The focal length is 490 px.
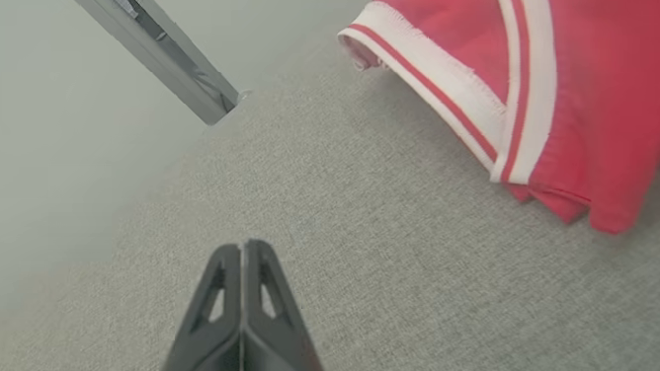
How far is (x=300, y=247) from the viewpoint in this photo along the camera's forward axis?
0.261 metres

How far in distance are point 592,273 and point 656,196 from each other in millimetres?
35

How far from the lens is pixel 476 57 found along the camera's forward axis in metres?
0.227

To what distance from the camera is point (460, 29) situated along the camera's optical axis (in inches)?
9.43

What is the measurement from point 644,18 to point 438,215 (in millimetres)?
100

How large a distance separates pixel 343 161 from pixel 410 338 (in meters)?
0.119

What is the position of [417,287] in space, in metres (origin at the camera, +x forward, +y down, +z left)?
(0.212, 0.043, -0.036)

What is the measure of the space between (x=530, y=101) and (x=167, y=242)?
0.813 feet

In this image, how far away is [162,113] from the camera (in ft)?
2.334

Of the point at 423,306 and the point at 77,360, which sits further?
the point at 77,360

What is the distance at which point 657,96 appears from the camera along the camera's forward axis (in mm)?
163

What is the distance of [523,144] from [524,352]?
0.078 meters

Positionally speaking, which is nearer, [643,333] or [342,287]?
[643,333]

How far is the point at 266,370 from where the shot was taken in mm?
72

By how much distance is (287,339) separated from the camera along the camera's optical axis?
76 millimetres

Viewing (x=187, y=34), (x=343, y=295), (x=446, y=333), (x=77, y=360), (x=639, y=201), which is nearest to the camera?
(x=639, y=201)

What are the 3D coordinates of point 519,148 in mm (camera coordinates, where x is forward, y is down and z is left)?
(205, -14, -71)

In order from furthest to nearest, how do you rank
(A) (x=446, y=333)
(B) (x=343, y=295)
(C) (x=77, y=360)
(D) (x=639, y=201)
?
(C) (x=77, y=360), (B) (x=343, y=295), (A) (x=446, y=333), (D) (x=639, y=201)

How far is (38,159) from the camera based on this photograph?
68.1 centimetres

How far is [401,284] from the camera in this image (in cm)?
21.7

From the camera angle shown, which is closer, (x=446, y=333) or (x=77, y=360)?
(x=446, y=333)

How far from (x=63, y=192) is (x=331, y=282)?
0.645 metres

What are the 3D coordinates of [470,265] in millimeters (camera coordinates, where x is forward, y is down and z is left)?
(206, 32, -55)
